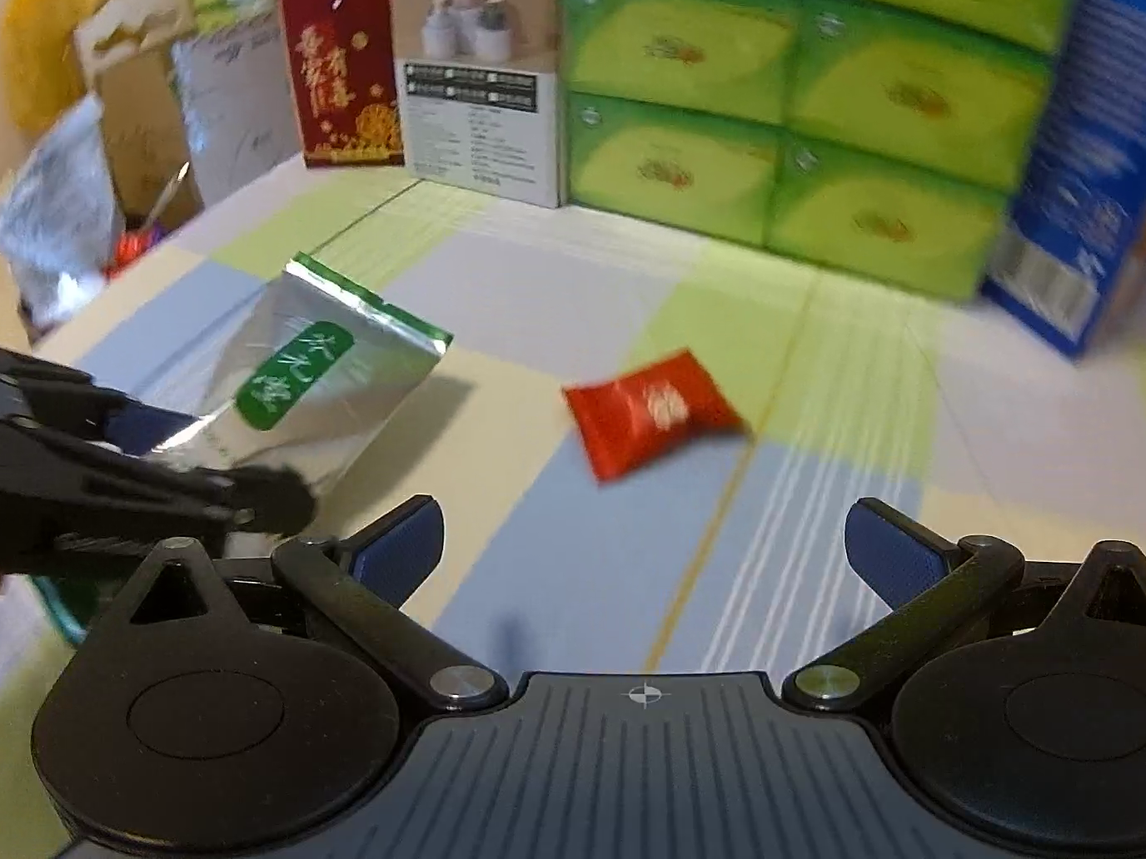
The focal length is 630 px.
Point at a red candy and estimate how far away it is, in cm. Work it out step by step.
Pixel: (634, 417)
Edges: (582, 436), (714, 386)
Apparent span = √((714 - 582)² + (436 - 386)²) = 141 px
Actual span ≈ 5.8 cm
Depth = focal length × actual span / apparent span = 630 × 5.8 / 141 = 25.9 cm
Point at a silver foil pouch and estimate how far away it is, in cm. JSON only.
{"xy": [323, 360], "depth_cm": 20.4}
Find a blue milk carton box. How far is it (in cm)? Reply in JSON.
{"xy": [1133, 158], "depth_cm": 23.7}
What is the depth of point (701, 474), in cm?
24.4
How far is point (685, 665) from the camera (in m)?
0.182
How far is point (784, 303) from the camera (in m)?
0.335
